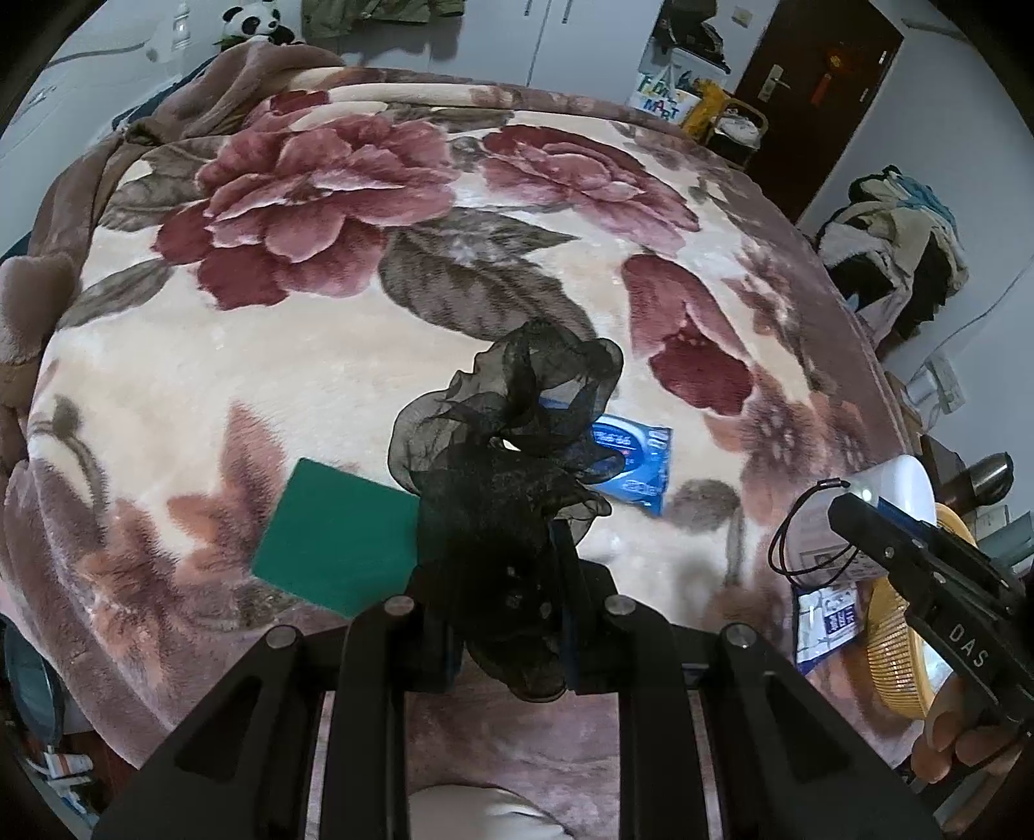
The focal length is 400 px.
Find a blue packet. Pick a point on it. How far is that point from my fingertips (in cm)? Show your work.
Where the fingertips would meet: at (515, 535), depth: about 13.1 cm
Blue packet: at (644, 447), depth: about 29.7 cm
Forward = object depth - fingertip depth = 29.7 - 13.1 = 16.6 cm
Right of the fingertips: about 9.9 cm
Down from the fingertips: about -2.3 cm
Total distance = sqrt(forward^2 + right^2 + down^2) = sqrt(16.6^2 + 9.9^2 + (-2.3)^2) = 19.5 cm
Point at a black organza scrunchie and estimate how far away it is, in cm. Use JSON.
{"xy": [497, 453], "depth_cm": 10.4}
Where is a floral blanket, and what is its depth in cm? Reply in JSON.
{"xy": [292, 267], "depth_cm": 39.6}
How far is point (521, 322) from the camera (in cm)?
39.1
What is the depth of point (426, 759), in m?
0.191
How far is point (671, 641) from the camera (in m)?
0.065
